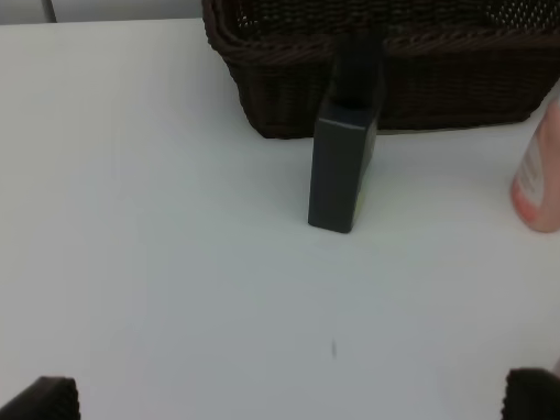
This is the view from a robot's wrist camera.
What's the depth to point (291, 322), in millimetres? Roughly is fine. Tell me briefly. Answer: 435 millimeters, roughly.
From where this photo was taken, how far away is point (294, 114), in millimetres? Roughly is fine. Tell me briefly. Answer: 525 millimeters.
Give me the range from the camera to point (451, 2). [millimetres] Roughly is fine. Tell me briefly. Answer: 639 millimeters from the camera.
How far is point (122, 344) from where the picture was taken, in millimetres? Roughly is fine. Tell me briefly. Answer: Close to 420 millimeters.
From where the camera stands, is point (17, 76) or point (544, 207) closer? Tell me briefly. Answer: Should be point (544, 207).
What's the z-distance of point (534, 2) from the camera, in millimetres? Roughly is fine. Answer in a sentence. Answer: It's 590 millimeters away.
